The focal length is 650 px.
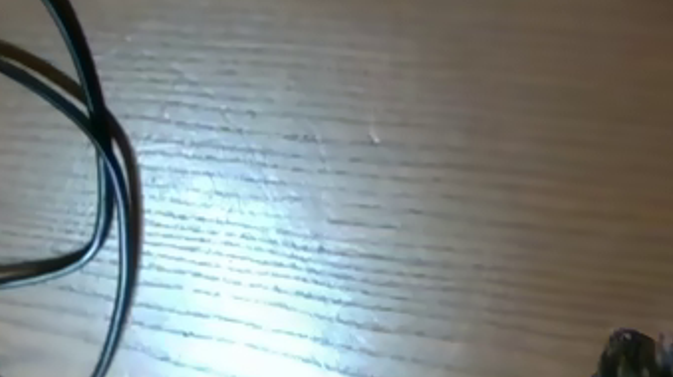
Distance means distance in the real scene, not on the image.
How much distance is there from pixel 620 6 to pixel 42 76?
0.167 m

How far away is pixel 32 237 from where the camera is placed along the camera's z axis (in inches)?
8.31

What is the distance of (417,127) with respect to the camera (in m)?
0.193

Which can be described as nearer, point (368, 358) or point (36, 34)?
point (36, 34)

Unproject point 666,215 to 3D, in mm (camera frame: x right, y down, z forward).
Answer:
(94, 8, 200)

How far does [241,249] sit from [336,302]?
0.036m

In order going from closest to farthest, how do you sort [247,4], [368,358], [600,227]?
[247,4], [600,227], [368,358]

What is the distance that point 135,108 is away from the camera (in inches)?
7.61

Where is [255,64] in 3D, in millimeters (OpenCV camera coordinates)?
(-24, -37, 187)

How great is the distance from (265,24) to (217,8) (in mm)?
15

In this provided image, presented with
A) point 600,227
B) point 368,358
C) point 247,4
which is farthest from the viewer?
point 368,358

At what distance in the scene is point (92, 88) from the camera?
191mm

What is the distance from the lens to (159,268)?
213mm

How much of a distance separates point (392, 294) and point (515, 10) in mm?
94

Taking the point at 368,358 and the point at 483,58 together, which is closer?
the point at 483,58

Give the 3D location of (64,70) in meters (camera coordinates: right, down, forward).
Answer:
(-0.084, -0.037, 0.190)

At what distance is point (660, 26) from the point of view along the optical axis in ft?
0.593

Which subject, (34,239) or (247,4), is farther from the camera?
(34,239)

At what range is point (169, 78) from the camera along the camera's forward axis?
190 mm

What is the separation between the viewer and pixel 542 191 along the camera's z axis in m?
0.198

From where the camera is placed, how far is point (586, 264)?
0.206m

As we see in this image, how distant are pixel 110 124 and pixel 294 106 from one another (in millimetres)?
59

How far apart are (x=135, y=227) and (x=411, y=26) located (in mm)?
108
